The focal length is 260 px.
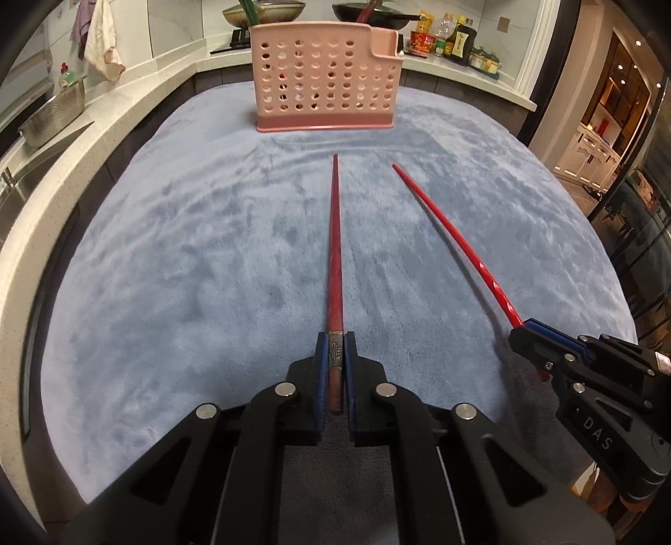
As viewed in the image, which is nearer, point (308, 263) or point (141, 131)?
point (308, 263)

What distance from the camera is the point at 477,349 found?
150mm

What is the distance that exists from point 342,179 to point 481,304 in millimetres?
163

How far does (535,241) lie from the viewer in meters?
0.21

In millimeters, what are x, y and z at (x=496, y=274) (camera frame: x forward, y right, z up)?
(186, 134, -2)

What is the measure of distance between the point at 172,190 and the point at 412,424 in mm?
267

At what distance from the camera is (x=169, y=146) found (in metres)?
0.27

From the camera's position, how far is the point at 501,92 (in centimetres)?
66.5

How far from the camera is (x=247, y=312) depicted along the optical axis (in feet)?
0.50

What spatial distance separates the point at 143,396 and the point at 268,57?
33.9 cm

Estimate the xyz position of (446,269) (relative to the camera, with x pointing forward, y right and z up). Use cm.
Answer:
(18.5, 8.5, 0.2)

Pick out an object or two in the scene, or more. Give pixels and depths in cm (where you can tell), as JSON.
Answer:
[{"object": "metal band", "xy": [336, 351]}, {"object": "pink perforated plastic utensil holder", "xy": [325, 82], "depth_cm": 24.2}, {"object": "blue-grey fleece cloth", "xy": [188, 251], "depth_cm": 17.1}, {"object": "bright red chopstick", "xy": [453, 234], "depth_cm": 19.5}]

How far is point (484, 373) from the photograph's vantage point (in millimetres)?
141

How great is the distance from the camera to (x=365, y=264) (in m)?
0.18

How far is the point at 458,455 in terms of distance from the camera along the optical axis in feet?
0.17

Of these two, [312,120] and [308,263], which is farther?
[312,120]

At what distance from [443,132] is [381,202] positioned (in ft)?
0.68

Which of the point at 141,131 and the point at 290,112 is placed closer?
the point at 290,112
